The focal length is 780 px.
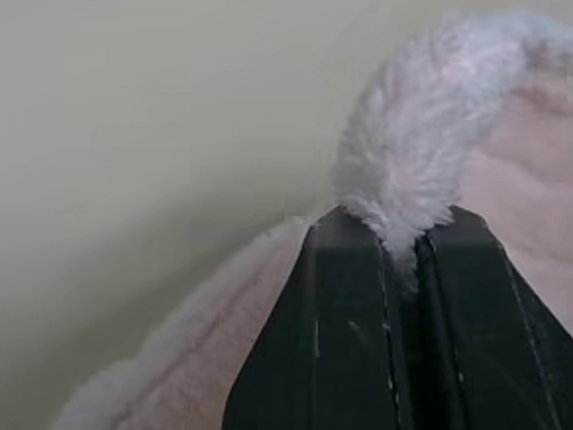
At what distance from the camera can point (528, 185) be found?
11.3cm

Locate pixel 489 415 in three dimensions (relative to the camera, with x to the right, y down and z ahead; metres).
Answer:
(0.016, 0.016, 0.063)

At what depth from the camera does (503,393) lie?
6.4 cm

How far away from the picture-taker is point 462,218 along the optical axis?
0.278 feet

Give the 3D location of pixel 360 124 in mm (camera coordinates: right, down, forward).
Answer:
(9, -10, 88)

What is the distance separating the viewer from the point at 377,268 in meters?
0.077

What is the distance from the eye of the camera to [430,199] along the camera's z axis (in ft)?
0.279

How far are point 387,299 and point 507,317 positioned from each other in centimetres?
1.1

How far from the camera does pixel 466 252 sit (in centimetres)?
7.7

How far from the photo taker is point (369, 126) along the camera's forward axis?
0.087 meters

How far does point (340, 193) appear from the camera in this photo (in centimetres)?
8.7

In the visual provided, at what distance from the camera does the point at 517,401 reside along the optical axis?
0.064 metres

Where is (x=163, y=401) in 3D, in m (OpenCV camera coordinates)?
(-0.016, 0.024, 0.104)
